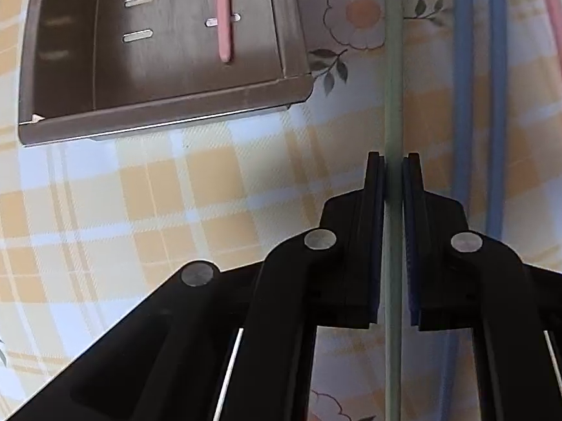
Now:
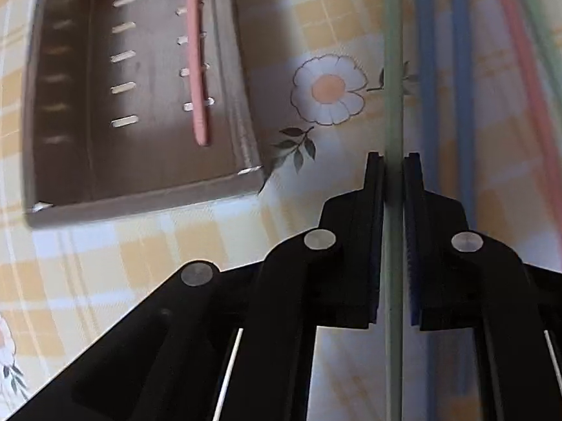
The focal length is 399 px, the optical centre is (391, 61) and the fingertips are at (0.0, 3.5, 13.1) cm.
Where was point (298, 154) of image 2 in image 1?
[328, 76]
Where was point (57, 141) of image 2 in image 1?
[58, 57]
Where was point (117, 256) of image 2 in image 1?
[116, 184]
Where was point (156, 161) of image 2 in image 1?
[170, 77]
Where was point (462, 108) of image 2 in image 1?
[495, 43]
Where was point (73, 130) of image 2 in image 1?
[77, 46]
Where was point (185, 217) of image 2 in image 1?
[199, 139]
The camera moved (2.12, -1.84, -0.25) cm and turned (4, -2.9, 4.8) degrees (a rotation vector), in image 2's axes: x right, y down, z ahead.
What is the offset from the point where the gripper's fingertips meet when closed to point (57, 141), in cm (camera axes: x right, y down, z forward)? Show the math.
Same point in image 1: (58, 57)
Lens distortion: too large to triangulate
Depth ≈ 12.1 cm
Right of the camera ≈ -14.0 cm
Down from the camera ≈ 3.4 cm
From the fingertips = (right, down, depth) - fingertips = (-14.0, 3.4, 12.1) - (0.0, 3.5, 13.1) = (-14.0, -0.1, -1.0) cm
Would the fingertips close on that exact spot? no
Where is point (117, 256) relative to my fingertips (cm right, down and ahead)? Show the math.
Same point in image 1: (116, 184)
Lens distortion: too large to triangulate
Depth ≈ 12.0 cm
Right of the camera ≈ -11.3 cm
Down from the camera ≈ 8.0 cm
From the fingertips = (right, down, depth) - fingertips = (-11.3, 8.0, 12.0) - (0.0, 3.5, 13.1) = (-11.3, 4.5, -1.1) cm
Would the fingertips close on that exact spot? no
